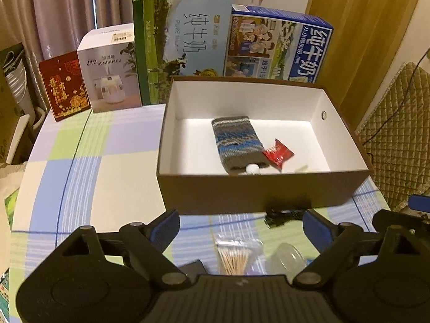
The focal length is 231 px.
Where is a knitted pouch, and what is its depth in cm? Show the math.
Location: (237, 142)
Edge pixels: (217, 149), (258, 138)
Size in pixels = √((258 - 217)² + (149 - 138)²) = 42 px
Physical size ≈ 9.1 cm
Depth = focal length × physical size / size in pixels = 231 × 9.1 / 42 = 50.0 cm
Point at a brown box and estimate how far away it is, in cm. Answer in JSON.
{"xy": [257, 189], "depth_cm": 33.2}
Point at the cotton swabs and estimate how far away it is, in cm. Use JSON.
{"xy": [237, 257], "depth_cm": 32.6}
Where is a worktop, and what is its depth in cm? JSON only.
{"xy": [93, 158], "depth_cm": 41.5}
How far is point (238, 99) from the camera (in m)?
0.501
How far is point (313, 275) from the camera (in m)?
0.061
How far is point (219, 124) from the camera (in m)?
0.500
